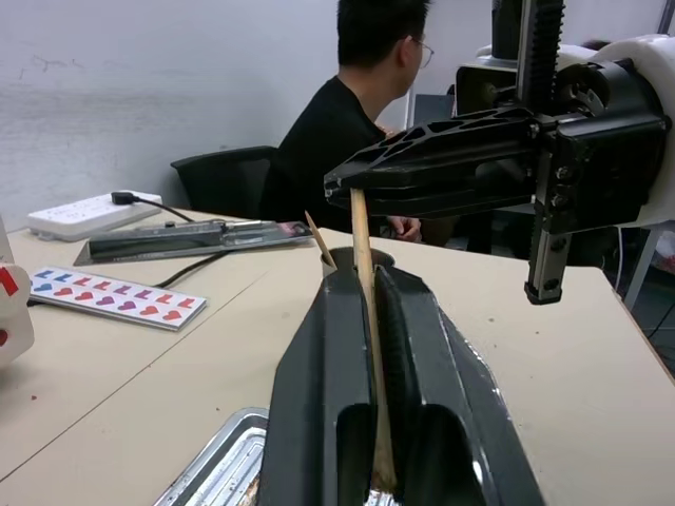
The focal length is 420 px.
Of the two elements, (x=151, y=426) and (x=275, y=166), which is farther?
(x=275, y=166)

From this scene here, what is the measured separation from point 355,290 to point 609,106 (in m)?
0.103

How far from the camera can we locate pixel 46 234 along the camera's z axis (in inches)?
24.51

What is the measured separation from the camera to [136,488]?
0.773 ft

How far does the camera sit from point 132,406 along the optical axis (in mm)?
298

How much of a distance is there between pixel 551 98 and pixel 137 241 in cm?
52.0

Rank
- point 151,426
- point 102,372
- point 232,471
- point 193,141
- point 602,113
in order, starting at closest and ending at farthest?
1. point 602,113
2. point 232,471
3. point 151,426
4. point 102,372
5. point 193,141

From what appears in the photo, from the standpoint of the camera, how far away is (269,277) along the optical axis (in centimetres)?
51.7

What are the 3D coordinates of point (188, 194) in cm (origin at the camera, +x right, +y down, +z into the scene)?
(-30.8, -13.2, 87.8)

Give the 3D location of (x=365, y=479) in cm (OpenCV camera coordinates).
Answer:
(0.5, 3.5, 6.4)

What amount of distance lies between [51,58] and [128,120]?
15.1 centimetres

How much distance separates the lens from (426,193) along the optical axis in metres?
0.136

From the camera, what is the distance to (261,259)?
0.571 metres

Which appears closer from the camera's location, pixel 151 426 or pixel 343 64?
pixel 151 426

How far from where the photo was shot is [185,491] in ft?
0.749

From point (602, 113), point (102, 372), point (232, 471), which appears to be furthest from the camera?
point (102, 372)

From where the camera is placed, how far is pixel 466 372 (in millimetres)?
64

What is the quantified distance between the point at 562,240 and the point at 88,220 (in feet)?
2.138

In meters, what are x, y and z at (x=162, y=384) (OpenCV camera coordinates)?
(-0.133, 0.100, 0.322)

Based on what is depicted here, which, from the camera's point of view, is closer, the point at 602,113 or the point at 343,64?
the point at 602,113

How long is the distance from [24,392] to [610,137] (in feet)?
1.267

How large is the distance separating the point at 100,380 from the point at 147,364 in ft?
0.116

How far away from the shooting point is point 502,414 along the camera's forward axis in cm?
6.0
